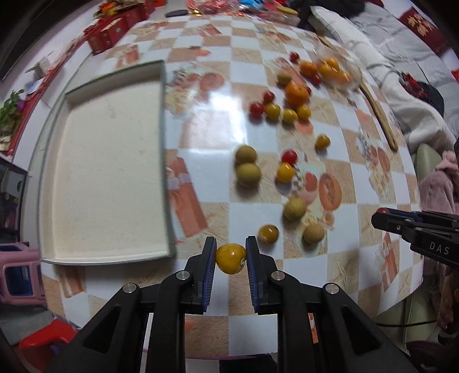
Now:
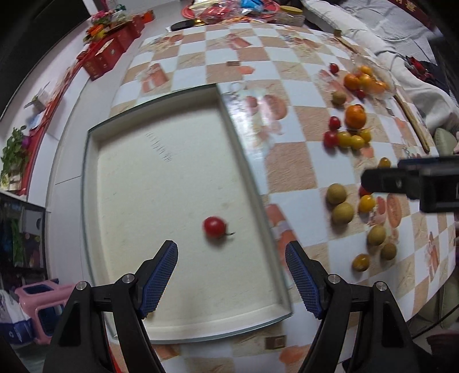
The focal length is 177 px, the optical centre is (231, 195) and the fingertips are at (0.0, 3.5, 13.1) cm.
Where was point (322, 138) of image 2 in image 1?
[249, 108]
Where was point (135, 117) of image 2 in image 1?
[98, 85]
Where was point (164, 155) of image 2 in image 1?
[111, 115]
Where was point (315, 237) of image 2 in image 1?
[215, 195]
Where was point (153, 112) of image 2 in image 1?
[112, 82]
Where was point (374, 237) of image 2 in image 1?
[290, 209]
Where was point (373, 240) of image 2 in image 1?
[289, 212]
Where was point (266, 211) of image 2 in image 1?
[168, 162]
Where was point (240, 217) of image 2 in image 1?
[149, 166]
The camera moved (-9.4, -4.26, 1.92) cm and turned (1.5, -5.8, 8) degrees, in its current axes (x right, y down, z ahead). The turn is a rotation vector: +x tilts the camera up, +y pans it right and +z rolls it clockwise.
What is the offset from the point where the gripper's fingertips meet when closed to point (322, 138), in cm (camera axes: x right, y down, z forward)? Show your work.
Match in image 1: (249, 108)
Lens distortion: too large to triangulate
Depth by eye ≈ 21.7 cm
Right of the camera ≈ 12.9 cm
Down from the camera ≈ -8.1 cm
Offset = (right, down, depth) - fingertips = (12.9, -8.1, 21.7) - (0.0, 3.5, 13.1) = (12.9, -11.6, 8.6) cm
Would the fingertips close on that exact spot? no
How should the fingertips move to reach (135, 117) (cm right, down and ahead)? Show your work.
Match in image 1: (98, 85)
Lens distortion: too large to triangulate
Depth by eye ≈ 21.9 cm
Right of the camera ≈ -14.4 cm
Down from the camera ≈ -11.8 cm
Offset = (right, down, depth) - fingertips = (-14.4, -11.8, 21.9) - (0.0, 3.5, 13.1) = (-14.4, -15.3, 8.8) cm
Would the fingertips close on that exact spot? no
